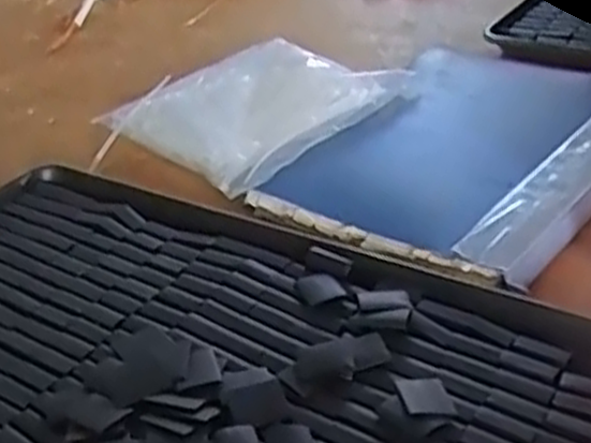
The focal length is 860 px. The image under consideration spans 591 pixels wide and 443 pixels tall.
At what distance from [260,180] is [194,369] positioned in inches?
8.44

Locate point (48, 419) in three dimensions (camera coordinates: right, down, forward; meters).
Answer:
(-0.137, 0.110, 0.472)

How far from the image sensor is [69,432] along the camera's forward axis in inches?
18.06

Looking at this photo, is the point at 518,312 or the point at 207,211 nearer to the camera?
the point at 518,312

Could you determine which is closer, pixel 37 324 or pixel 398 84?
pixel 37 324

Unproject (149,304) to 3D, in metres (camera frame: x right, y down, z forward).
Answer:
(-0.095, 0.054, 0.552)

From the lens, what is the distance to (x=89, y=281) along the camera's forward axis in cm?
58.2

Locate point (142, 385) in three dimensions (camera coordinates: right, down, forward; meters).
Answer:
(-0.086, 0.092, 0.475)

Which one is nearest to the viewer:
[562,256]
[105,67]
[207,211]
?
[562,256]

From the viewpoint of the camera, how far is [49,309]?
0.556m

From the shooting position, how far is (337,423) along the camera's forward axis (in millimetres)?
455

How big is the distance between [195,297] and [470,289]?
0.174 meters

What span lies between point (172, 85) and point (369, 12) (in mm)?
323

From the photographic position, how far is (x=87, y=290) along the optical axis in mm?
571

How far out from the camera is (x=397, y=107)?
2.424 feet

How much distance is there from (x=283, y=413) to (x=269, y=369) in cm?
3.6

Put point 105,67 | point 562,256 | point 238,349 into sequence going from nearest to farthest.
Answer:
point 238,349, point 562,256, point 105,67

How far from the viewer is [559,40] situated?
0.842m

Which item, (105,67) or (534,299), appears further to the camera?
(105,67)

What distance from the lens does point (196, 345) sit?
0.503m

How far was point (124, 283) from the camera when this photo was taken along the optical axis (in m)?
0.572

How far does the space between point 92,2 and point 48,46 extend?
0.394 ft

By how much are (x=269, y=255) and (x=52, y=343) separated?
0.155 metres
